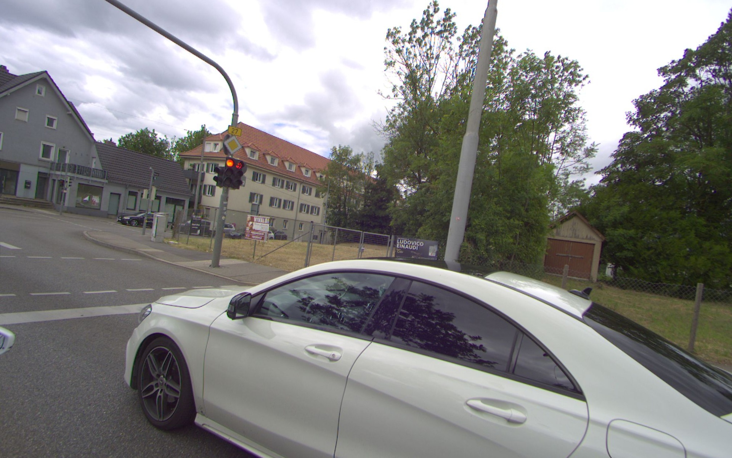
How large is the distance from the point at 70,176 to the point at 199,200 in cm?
1721

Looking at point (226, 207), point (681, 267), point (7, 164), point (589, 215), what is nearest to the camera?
point (681, 267)

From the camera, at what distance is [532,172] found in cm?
1287

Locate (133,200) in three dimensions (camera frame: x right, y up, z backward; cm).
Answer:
(-2435, 387, -3909)

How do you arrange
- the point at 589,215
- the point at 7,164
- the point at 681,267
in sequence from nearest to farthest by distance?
the point at 681,267, the point at 589,215, the point at 7,164

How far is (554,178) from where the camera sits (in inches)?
714

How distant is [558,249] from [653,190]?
5.47m

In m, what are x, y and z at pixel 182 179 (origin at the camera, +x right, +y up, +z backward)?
(-22.08, 6.86, -44.87)

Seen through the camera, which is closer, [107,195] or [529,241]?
[529,241]

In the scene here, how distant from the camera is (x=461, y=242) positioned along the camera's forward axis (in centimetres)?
952

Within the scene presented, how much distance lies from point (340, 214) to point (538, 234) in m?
31.2

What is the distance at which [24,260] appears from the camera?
28.3 ft

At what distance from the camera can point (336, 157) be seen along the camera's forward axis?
43532 millimetres

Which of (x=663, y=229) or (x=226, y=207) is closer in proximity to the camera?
(x=663, y=229)

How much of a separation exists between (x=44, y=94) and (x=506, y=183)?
43.1 meters

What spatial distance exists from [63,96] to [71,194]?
939 cm

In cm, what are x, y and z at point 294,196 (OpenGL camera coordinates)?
(-1162, 648, -5932)

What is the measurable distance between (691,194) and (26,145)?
50771mm

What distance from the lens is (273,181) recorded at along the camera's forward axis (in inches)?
2167

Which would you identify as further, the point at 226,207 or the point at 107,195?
the point at 226,207

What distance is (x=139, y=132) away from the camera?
4931cm

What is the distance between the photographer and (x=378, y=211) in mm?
45645

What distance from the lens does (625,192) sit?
21014 millimetres
